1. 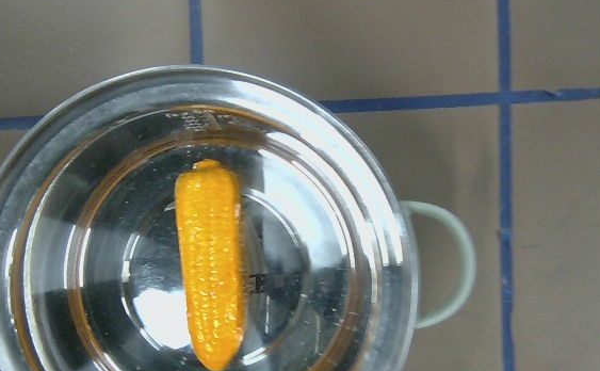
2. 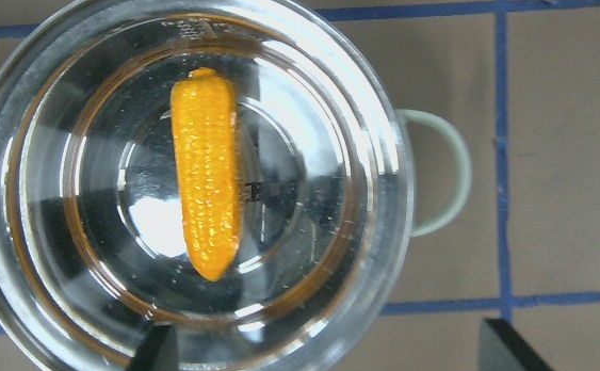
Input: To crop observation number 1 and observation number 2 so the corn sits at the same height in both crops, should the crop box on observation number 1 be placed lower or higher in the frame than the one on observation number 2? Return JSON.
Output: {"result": "lower"}
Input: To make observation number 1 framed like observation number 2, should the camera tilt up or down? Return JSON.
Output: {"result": "down"}
